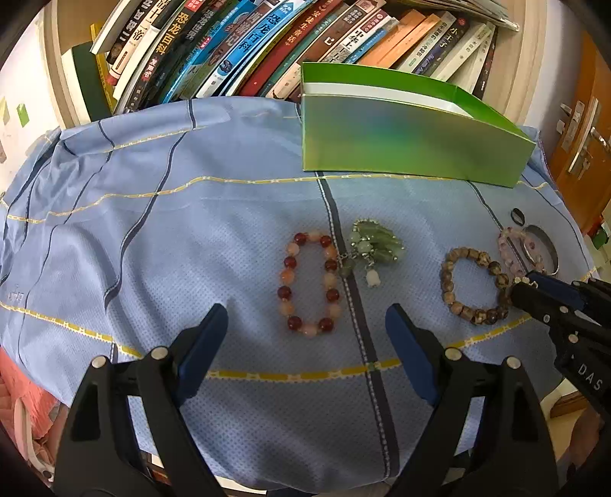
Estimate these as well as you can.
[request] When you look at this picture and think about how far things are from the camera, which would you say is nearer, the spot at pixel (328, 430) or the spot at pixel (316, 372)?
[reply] the spot at pixel (328, 430)
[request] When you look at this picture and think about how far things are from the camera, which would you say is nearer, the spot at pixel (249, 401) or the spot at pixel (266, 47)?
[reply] the spot at pixel (249, 401)
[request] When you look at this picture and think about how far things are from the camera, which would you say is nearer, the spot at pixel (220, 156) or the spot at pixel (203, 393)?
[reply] the spot at pixel (203, 393)
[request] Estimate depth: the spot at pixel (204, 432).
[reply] 3 in
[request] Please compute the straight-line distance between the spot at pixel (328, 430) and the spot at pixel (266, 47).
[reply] 16 in
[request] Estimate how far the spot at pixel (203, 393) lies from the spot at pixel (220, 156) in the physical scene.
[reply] 9 in
